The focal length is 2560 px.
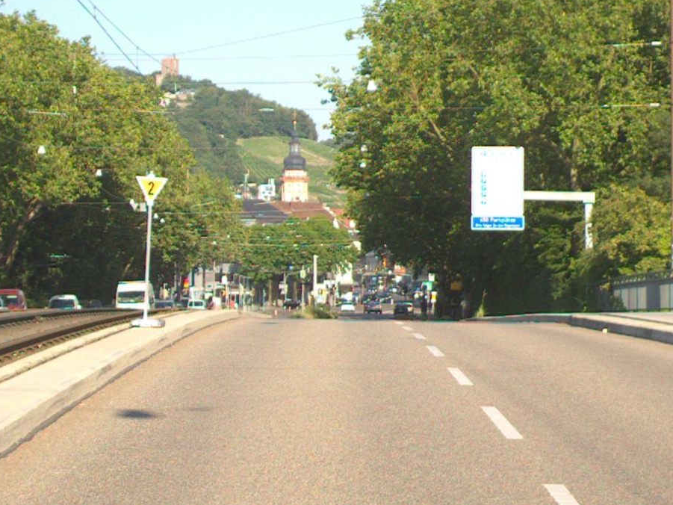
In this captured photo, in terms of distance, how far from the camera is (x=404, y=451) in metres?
16.1

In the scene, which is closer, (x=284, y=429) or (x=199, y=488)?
(x=199, y=488)

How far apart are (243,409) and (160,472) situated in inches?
186

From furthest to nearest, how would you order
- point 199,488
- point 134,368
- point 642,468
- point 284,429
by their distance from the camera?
1. point 134,368
2. point 284,429
3. point 642,468
4. point 199,488

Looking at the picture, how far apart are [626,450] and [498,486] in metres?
2.44

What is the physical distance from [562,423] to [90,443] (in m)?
3.76

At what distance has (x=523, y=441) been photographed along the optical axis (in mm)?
16691

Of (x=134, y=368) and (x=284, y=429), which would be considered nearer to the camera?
(x=284, y=429)

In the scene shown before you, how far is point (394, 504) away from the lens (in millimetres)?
13138

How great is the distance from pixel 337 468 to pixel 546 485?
1.36 meters

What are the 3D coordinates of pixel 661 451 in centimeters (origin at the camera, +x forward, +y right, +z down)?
(1631, 207, 126)

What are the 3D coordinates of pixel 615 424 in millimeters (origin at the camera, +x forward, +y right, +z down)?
(18250, 1988, 1221)

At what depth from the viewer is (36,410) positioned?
16900 mm

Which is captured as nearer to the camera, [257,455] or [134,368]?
[257,455]

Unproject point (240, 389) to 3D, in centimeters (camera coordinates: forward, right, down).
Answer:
(2134, -80, 113)

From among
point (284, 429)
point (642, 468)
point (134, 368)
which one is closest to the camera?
point (642, 468)

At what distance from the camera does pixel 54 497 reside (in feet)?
43.6

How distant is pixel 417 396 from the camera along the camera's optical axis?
20963mm

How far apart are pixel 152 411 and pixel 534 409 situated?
297 cm

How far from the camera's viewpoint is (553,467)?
49.6ft

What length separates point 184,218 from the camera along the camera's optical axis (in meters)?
33.0

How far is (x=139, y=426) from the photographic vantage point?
58.0 ft

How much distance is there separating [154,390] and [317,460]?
589 cm
